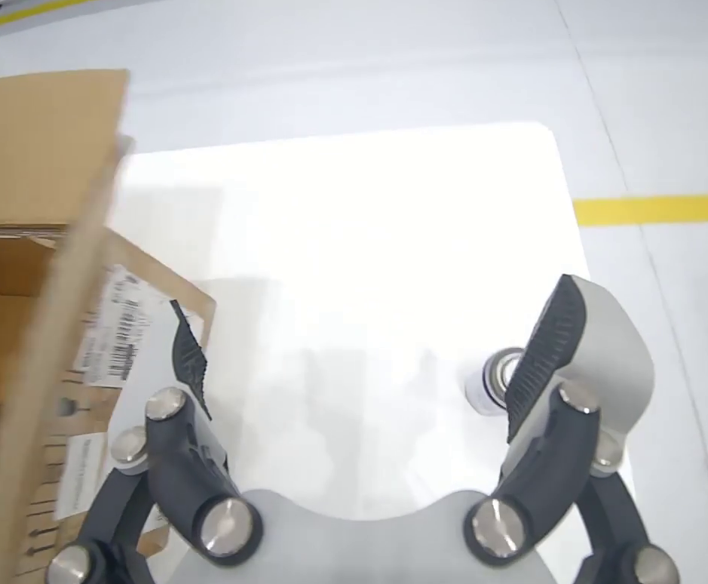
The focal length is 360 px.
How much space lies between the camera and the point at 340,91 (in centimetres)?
131.1

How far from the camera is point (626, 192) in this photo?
101.7 cm

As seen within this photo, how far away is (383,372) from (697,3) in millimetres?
2122

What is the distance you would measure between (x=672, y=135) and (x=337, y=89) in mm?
1181

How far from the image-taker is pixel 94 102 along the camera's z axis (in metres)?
0.26

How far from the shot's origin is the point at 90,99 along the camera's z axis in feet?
0.86

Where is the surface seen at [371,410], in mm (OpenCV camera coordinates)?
(15, 113, 343)

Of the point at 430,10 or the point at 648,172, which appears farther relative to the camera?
the point at 430,10

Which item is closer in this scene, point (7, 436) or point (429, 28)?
point (7, 436)

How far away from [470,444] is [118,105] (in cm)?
38.7

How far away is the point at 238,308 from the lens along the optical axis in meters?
0.40

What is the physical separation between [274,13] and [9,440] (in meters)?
1.88

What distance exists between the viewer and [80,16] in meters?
1.74

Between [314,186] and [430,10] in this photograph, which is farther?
[430,10]

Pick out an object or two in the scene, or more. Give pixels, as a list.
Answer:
- small metal cylinder (485, 385)

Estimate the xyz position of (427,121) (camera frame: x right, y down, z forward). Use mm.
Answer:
(248, -574, 1208)

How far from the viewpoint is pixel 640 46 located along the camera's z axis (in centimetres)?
119.9

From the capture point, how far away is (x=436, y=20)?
4.532 feet
